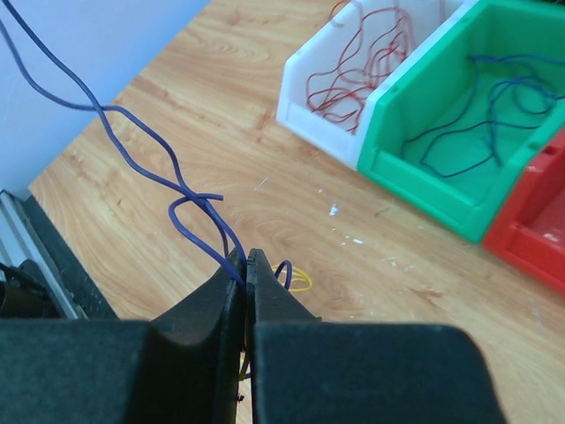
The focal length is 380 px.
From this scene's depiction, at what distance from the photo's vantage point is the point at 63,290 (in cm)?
46.4

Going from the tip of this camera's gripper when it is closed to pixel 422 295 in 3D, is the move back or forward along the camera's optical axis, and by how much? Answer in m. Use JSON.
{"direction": "forward", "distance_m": 0.157}

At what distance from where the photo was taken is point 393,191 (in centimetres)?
32.7

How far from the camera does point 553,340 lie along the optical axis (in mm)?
262

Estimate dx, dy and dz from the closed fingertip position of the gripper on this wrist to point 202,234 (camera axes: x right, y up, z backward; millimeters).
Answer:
(-76, -6, -270)

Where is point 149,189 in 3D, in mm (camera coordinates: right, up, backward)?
(-175, 30, -490)

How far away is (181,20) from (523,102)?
594mm

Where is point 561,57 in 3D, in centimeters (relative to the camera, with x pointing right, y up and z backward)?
(22.6, 12.5, -31.6)

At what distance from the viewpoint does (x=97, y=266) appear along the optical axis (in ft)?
1.493

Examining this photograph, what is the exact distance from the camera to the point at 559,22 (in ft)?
0.975

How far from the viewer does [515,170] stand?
0.251 metres

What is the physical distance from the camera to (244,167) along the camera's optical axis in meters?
0.447

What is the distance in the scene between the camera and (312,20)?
543 mm

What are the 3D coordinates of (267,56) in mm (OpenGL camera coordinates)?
(-23, 222, -540)

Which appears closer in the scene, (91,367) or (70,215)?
(91,367)

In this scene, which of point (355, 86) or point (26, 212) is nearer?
point (355, 86)

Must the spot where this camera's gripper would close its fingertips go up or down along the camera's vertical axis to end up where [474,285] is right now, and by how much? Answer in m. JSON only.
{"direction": "down", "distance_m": 0.038}

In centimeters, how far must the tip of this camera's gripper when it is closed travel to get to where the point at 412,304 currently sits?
20.2

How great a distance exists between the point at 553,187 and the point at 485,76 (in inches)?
5.96

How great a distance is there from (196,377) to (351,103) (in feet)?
1.361

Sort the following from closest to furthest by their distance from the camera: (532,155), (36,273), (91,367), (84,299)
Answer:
(91,367)
(532,155)
(84,299)
(36,273)

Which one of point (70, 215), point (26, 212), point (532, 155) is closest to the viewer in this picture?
point (532, 155)

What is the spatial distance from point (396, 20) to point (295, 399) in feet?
1.485

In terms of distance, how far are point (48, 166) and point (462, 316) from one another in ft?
2.098

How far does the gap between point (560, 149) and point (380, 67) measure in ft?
0.780

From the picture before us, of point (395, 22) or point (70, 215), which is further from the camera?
point (70, 215)

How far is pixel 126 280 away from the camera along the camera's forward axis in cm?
42.6
